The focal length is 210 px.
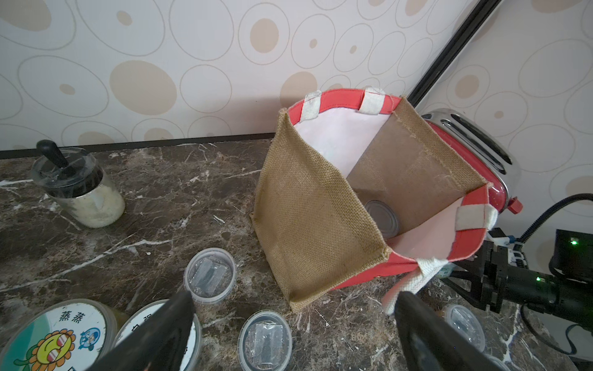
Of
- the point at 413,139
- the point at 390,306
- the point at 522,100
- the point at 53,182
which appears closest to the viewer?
the point at 390,306

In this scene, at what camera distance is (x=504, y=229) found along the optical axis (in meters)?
0.559

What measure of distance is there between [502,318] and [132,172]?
824 mm

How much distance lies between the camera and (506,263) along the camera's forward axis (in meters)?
0.343

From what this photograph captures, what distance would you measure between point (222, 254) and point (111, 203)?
19.5 centimetres

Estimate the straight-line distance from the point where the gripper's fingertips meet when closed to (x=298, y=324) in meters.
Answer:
0.293

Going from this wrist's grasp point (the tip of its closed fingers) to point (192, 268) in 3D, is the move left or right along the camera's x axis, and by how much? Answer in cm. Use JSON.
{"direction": "left", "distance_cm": 14.0}

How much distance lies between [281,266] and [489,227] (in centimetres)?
27.0

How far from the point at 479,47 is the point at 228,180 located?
729mm

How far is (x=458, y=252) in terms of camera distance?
0.220 metres

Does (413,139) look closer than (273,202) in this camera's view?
No

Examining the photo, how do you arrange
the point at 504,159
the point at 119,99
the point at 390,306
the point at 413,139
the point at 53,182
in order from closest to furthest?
1. the point at 390,306
2. the point at 53,182
3. the point at 413,139
4. the point at 119,99
5. the point at 504,159

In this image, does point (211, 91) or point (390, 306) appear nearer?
point (390, 306)

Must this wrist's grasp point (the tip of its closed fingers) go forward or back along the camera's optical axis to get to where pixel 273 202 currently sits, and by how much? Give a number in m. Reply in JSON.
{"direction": "forward", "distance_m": 0.210}

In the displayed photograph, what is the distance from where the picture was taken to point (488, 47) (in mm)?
537

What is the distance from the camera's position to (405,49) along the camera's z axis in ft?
1.832

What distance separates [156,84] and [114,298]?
349 millimetres

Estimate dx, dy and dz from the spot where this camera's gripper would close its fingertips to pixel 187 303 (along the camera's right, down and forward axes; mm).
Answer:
(-46, -2, -5)

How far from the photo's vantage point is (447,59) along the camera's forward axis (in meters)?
0.601

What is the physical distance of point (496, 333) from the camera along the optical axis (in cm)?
42.6

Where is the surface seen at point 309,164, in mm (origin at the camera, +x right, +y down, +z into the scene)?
(17, -21, 229)

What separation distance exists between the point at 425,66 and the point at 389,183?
1.477 ft

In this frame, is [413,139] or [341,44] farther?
[341,44]

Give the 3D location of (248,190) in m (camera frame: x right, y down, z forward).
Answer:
(-0.100, 0.011, 0.449)

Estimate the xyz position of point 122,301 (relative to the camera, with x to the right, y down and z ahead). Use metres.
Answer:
(-0.245, 0.155, 0.295)

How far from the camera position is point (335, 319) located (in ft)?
1.173

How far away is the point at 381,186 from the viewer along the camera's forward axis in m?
0.434
